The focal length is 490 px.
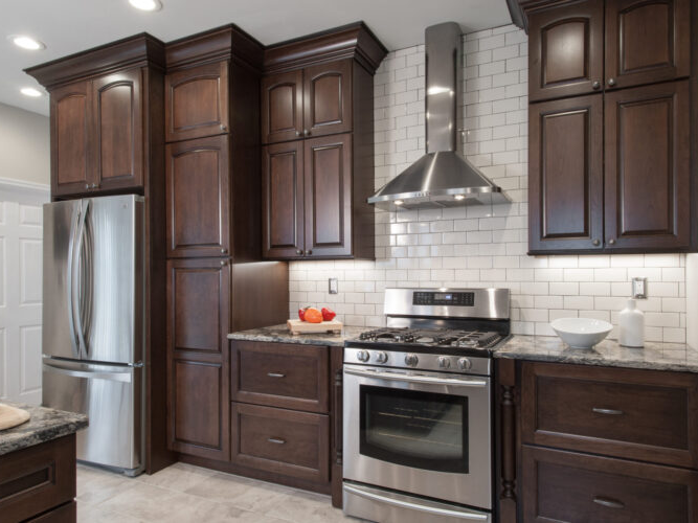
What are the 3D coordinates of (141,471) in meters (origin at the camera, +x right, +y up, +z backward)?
(-1.32, -1.34, -3.13)

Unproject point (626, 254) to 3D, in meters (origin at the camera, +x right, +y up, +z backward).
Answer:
(1.49, 0.04, -2.61)

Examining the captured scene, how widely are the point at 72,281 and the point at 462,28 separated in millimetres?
3013

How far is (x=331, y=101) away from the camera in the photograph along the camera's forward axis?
3.12 m

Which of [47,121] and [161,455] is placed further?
[47,121]

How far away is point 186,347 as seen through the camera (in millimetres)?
3193

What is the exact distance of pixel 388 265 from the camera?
10.8 feet

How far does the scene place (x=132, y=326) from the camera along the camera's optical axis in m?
3.06

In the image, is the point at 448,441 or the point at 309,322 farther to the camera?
the point at 309,322

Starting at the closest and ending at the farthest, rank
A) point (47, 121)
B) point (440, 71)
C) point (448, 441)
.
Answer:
point (448, 441)
point (440, 71)
point (47, 121)

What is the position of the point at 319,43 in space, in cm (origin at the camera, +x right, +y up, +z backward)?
(-19, 138, -309)

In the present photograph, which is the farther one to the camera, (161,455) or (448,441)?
(161,455)

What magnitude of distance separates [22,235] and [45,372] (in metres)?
1.59

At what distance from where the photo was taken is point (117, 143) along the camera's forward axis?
10.6ft

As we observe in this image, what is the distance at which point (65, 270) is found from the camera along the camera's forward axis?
3.34 m

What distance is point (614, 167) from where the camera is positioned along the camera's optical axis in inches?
93.2

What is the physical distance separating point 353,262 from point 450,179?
1.02 meters

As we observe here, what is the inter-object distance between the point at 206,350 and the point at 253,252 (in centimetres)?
70

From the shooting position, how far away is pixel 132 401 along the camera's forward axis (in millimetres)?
3070

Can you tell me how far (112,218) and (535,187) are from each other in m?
2.56

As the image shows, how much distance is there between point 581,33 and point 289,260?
223cm

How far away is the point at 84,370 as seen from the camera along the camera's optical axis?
10.6 feet

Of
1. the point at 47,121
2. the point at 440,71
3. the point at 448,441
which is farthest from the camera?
the point at 47,121
